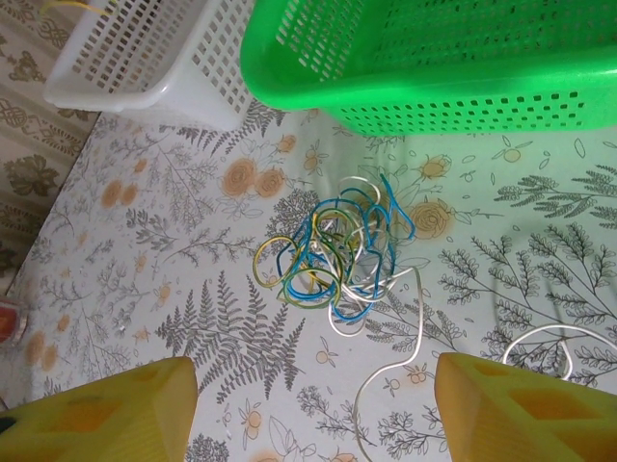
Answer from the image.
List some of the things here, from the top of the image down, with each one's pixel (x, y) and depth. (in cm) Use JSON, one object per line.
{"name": "white plastic basket", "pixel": [151, 62], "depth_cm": 48.8}
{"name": "green plastic basket", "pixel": [379, 67], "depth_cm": 31.1}
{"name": "white wire", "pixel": [390, 281], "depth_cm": 24.5}

